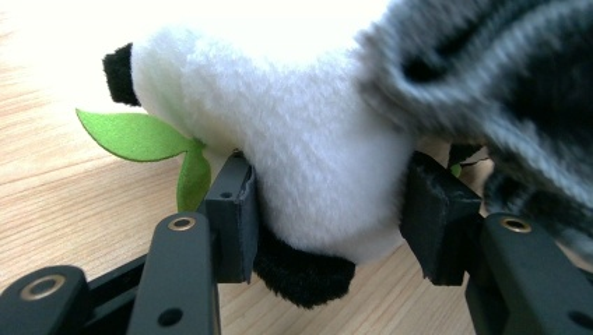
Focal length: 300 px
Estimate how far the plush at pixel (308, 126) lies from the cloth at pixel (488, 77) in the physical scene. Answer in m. About 0.047 m.
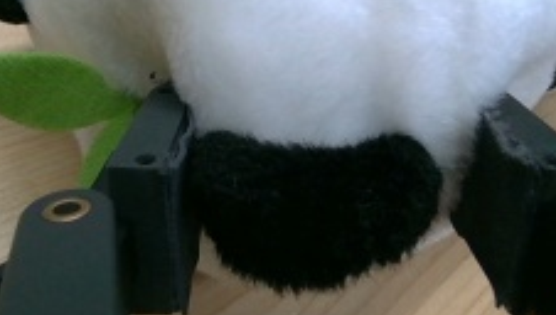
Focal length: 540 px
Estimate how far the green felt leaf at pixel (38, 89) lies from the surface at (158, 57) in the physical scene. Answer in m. About 0.031 m.
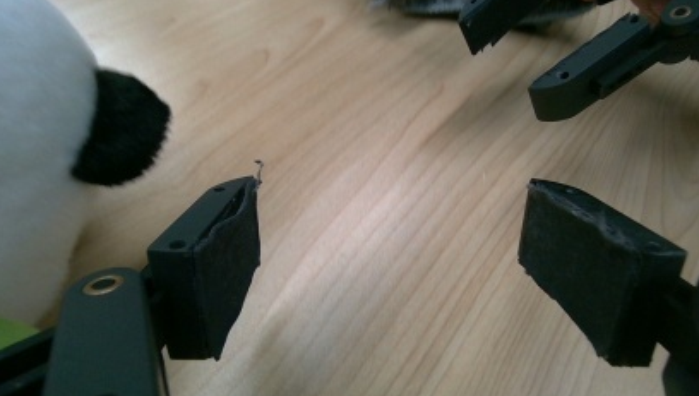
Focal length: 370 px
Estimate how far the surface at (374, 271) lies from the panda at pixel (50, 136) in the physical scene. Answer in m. About 0.106 m.
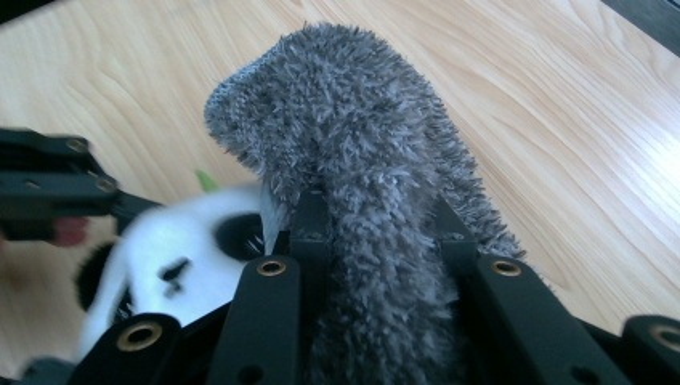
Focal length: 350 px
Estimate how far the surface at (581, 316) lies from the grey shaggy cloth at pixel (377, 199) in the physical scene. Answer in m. About 0.176 m.
